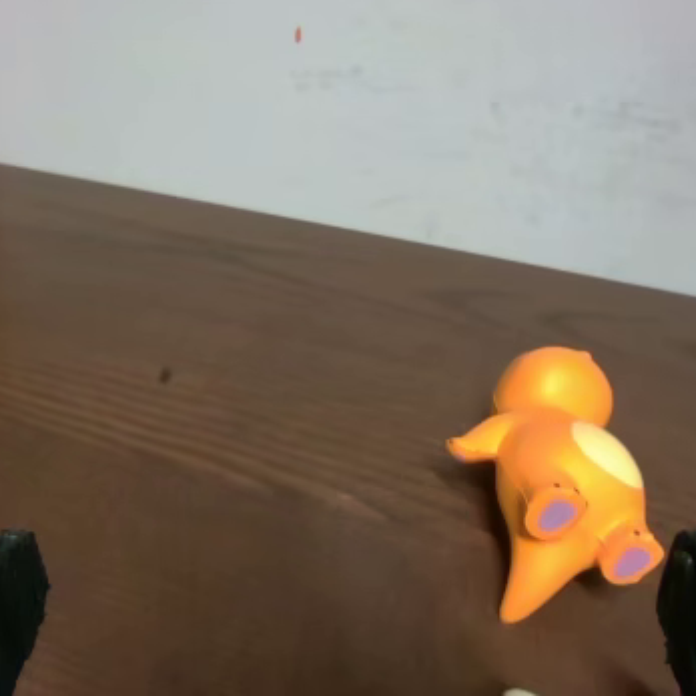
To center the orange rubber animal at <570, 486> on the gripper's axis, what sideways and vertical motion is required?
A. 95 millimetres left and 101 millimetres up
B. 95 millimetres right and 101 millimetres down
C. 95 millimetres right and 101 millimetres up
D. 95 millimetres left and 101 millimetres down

B

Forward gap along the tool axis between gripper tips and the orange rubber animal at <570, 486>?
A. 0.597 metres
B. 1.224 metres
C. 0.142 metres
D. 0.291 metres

C

